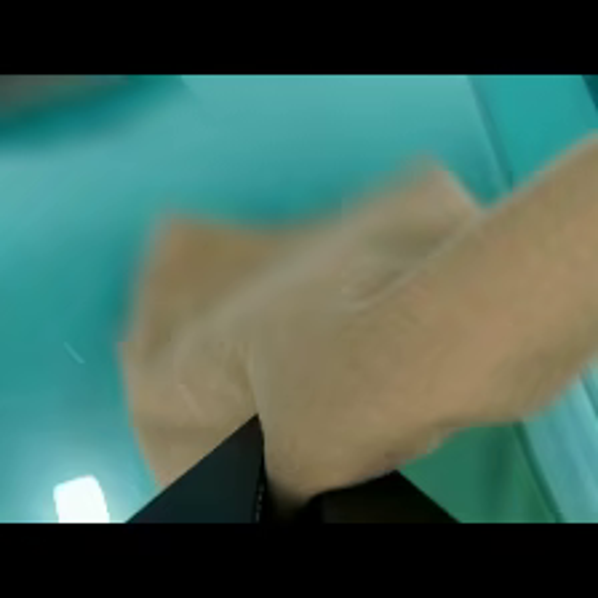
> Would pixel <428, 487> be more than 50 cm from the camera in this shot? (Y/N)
N
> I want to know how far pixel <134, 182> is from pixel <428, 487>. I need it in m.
It's about 0.313 m.
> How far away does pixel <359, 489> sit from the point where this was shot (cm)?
11.6 cm from the camera.
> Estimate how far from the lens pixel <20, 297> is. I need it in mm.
That's 467 mm.
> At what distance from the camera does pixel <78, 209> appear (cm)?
Looks like 47.8 cm.
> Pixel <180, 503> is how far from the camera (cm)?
11.2 cm or so.
